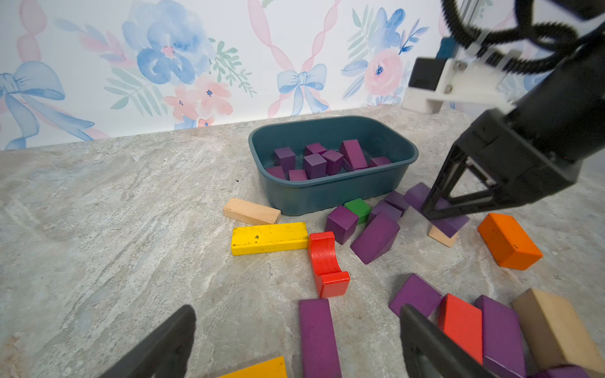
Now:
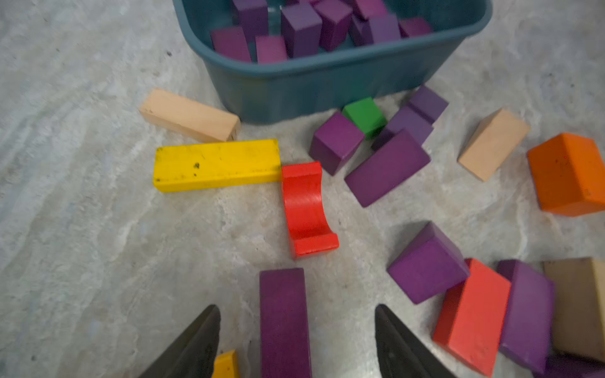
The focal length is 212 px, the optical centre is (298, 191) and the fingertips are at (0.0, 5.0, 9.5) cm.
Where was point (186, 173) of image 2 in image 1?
[251, 241]
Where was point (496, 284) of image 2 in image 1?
[470, 311]
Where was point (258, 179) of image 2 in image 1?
[294, 245]
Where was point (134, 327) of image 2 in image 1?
[212, 342]
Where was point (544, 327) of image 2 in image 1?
[517, 344]
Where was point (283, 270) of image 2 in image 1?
[314, 299]
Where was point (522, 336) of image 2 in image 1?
[500, 350]
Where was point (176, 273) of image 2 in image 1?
[240, 306]
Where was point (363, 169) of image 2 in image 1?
[361, 238]
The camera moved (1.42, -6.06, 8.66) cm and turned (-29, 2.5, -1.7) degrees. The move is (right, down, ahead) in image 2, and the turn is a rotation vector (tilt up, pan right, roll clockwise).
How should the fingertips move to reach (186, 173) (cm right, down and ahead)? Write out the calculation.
Match in image 1: (251, 241)
Lens distortion: small
Without the rotation = (251, 241) rotated by (29, -2.5, 1.7) degrees = (240, 130)
Parallax in x = 240 − 186 = 54 px
Pixels from centre = 240 − 298 = -58 px
Depth = (focal length × move right − pixels from centre × move ahead) / parallax = (212 × 1.42 − (-58) × 8.66) / 54 = (301.04 − (-502.28)) / 54 = 803.32 / 54 = 14.9 cm
Right of the camera = (x − centre x) × depth / focal length = (186 − 298) × 14.9 / 212 = -7.9 cm
Down from the camera = (y − centre y) × depth / focal length = (173 − 191) × 14.9 / 212 = -1.3 cm
Offset = (right, down, depth) − fingertips = (-7.9, -1.3, 14.9) − (0.0, 5.0, 9.5) = (-7.9, -6.3, 5.4) cm
Between the fingers? no
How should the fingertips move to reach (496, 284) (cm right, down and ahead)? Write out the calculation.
Match in image 1: (470, 311)
Lens distortion: small
Without the rotation = (470, 311) rotated by (29, -2.5, 1.7) degrees = (433, 195)
Parallax in y = 195 − 284 = -89 px
Pixels from centre = 195 − 191 = 4 px
Depth = (focal length × move down − pixels from centre × move ahead) / parallax = (212 × (-6.06) − 4 × 8.66) / (-89) = (-1284.72 − 34.64) / (-89) = -1319.36 / (-89) = 14.8 cm
Right of the camera ≈ 13.9 cm
Down from the camera ≈ 6.1 cm
Offset = (right, down, depth) − fingertips = (13.9, 6.1, 14.8) − (0.0, 5.0, 9.5) = (13.9, 1.1, 5.3) cm
Between the fingers? no
